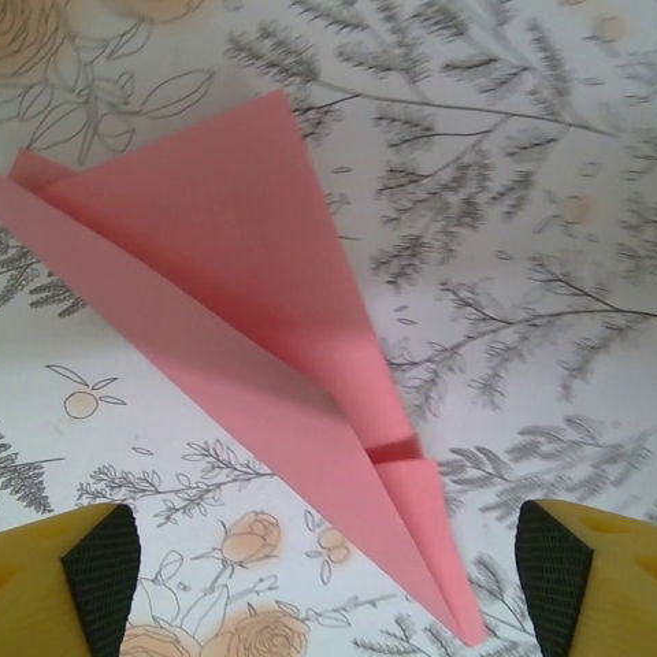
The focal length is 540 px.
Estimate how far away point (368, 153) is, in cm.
15.2
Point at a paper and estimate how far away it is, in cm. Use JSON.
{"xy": [207, 233], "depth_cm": 14.4}
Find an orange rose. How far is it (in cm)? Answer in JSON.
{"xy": [267, 633], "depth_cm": 17.2}
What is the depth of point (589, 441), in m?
0.19
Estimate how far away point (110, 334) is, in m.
0.14
